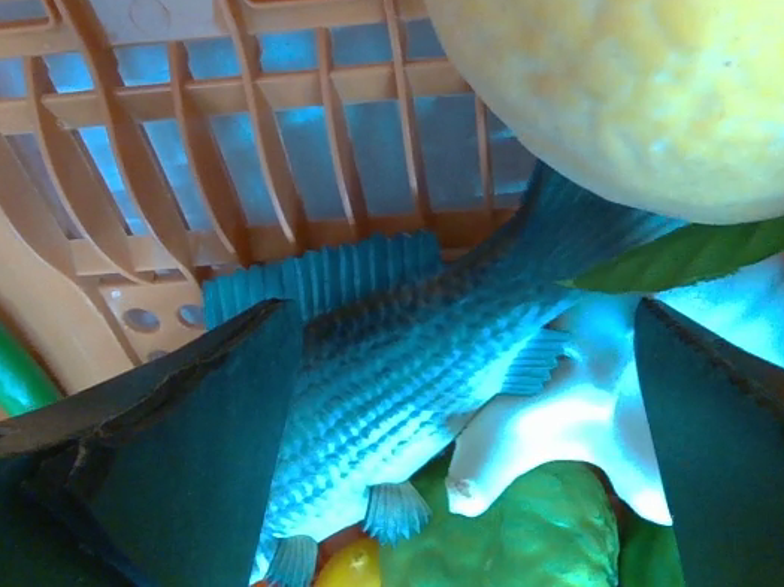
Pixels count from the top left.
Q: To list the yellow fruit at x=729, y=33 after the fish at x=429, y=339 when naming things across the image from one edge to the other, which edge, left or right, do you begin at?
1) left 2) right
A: 1
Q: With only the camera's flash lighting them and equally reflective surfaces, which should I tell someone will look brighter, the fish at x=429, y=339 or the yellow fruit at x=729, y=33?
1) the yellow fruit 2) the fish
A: 1
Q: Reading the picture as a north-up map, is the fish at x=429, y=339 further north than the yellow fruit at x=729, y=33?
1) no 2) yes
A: 1
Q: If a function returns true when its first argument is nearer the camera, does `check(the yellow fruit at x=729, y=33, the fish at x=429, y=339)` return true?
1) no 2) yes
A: 2
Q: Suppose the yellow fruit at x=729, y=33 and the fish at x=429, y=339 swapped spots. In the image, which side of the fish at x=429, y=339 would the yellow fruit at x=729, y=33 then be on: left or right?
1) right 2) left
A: 2
